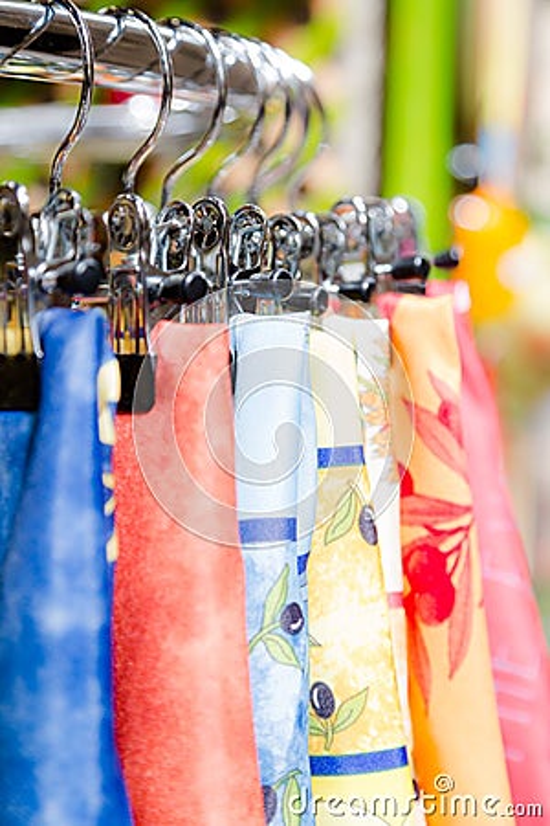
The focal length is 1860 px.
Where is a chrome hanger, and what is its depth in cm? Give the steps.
Location: (136, 252)
Opposite edges: (125, 410), (147, 17)
Size in pixels = sqrt((147 - 125)**2 + (410 - 17)**2) = 394 px
True size ~ 13.2 cm
Depth = focal length * true size / size in pixels = 1860 * 13.2 / 394 = 62.3 cm
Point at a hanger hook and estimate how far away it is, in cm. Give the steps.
Location: (215, 112)
Opposite edges: (164, 206), (208, 30)
Size in pixels = sqrt((208 - 164)**2 + (206 - 30)**2) = 181 px
True size ~ 7.2 cm
Depth = focal length * true size / size in pixels = 1860 * 7.2 / 181 = 74.0 cm
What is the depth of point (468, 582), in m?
0.701
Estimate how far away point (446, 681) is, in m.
0.691
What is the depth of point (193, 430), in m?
0.614
